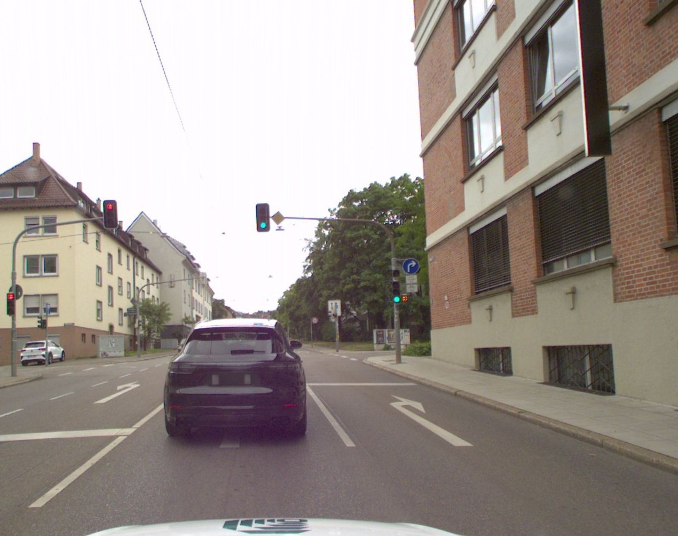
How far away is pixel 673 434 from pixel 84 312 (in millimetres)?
37861

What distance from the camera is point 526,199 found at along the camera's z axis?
1364 centimetres

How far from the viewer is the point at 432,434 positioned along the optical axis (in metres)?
7.35

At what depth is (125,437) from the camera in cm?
663

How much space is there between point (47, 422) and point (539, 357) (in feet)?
35.2

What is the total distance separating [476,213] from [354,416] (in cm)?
940

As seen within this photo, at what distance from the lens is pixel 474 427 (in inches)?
313

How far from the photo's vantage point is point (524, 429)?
7933 millimetres

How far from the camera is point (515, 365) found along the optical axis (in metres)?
13.9

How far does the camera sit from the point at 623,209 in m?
10.3

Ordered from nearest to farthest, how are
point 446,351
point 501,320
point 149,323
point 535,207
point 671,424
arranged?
point 671,424
point 535,207
point 501,320
point 446,351
point 149,323

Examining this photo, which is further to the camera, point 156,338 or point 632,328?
point 156,338

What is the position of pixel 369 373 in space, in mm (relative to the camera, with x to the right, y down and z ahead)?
(857, 3443, 17117)

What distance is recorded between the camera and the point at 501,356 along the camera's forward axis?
15.2m

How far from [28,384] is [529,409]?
15261 millimetres

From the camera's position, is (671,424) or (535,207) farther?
(535,207)

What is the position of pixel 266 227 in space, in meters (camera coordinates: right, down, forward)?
(-2.90, -1.47, 19.52)

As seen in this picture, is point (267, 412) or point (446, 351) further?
point (446, 351)

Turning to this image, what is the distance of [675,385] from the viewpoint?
892 centimetres

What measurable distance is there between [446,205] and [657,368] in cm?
1051

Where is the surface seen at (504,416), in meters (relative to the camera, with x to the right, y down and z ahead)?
(2.68, 2.47, 9.00)

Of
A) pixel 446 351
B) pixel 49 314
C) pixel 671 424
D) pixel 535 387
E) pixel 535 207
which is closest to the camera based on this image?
pixel 671 424

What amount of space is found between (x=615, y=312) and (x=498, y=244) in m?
5.28
